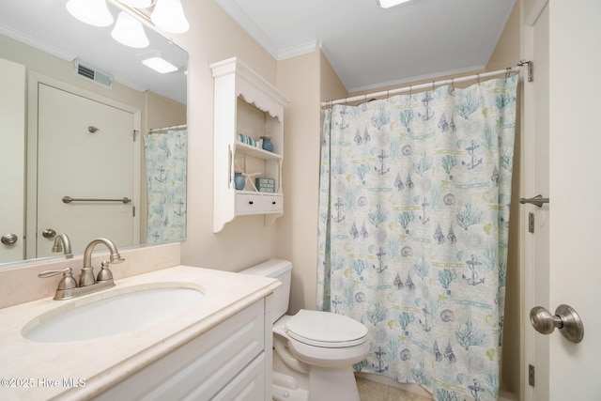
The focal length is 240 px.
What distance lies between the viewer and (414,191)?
63.5 inches

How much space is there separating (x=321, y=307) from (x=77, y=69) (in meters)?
1.83

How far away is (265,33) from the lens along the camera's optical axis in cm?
178

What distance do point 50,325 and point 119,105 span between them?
2.58ft

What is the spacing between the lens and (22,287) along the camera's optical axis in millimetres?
701

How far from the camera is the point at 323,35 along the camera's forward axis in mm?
1785

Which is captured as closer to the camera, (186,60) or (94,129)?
(94,129)

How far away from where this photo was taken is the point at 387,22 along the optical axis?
5.41 feet

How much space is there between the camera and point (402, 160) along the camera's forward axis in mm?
1642

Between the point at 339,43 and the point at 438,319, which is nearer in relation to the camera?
the point at 438,319

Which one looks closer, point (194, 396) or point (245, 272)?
point (194, 396)

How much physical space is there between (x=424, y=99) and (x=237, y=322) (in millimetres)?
1664

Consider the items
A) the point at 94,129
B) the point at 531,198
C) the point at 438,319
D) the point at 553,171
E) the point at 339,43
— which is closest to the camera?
the point at 553,171

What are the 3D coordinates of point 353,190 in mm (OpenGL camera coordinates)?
(384, 75, -1765)

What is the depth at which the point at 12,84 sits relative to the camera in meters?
0.69

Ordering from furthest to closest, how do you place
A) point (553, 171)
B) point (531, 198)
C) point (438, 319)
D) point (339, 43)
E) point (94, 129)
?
point (339, 43)
point (438, 319)
point (531, 198)
point (94, 129)
point (553, 171)

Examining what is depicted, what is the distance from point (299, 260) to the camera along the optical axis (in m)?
1.93

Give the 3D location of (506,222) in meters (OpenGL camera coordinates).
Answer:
(1.18, -0.12, -1.39)

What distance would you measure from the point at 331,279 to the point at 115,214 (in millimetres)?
1361

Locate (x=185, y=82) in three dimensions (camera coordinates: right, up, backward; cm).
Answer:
(-59, 60, -124)

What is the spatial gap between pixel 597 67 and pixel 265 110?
4.76ft

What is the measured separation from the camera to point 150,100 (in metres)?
1.10

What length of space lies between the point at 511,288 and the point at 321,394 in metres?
1.31
